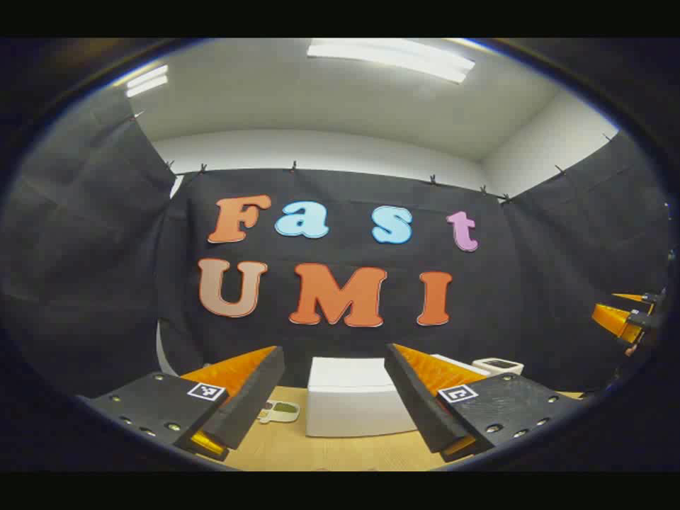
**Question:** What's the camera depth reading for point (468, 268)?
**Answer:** Approximately 80.4 centimetres.

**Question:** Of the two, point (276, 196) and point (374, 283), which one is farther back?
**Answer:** I'd go with point (276, 196).

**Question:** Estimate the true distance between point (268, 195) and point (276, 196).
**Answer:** That's roughly 4.4 centimetres.

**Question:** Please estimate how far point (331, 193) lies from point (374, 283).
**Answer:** It's about 51.6 centimetres.

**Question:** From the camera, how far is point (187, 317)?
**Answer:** Maybe 81.0 centimetres.

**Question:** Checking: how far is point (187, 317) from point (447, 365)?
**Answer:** About 105.7 centimetres, straight-line.

